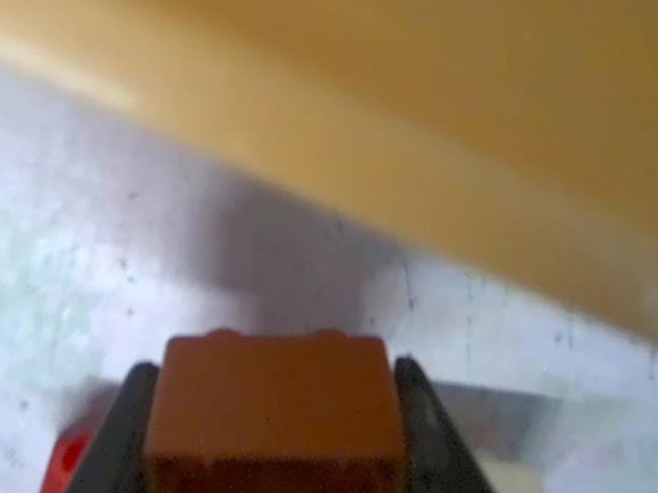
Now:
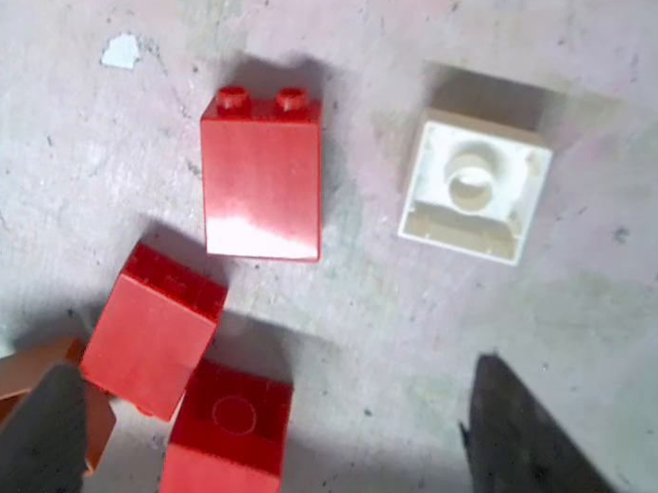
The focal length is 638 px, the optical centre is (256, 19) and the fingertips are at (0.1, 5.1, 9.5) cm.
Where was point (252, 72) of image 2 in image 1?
[113, 400]
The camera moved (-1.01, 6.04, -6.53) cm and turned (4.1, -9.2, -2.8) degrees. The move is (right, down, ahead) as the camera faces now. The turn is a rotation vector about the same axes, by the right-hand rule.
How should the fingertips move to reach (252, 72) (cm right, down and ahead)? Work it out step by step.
Same point in image 1: (113, 400)
Lens distortion: small
Corrected for the turn = (113, 400) rotated by (-4.1, 9.2, 2.8) degrees = (194, 449)
Disparity in y = 449 − 72 = 377 px
Pixels from centre = 449 − 19 = 430 px
Depth = (focal length × move down − pixels from centre × move ahead) ÷ disparity = (638 × 6.04 − 430 × (-6.53)) ÷ 377 = (3853.52 − (-2807.9)) ÷ 377 = 6661.42 ÷ 377 = 17.7 cm
Right of the camera = (x − centre x) × depth ÷ focal length = (252 − 256) × 17.7 ÷ 638 = -0.1 cm
Down from the camera = (y − centre y) × depth ÷ focal length = (72 − 19) × 17.7 ÷ 638 = 1.5 cm
From the fingertips = (right, down, depth) − fingertips = (-0.1, 1.5, 17.7) − (0.1, 5.1, 9.5) = (-0.2, -3.6, 8.2) cm
Is that point where the fingertips would close? no
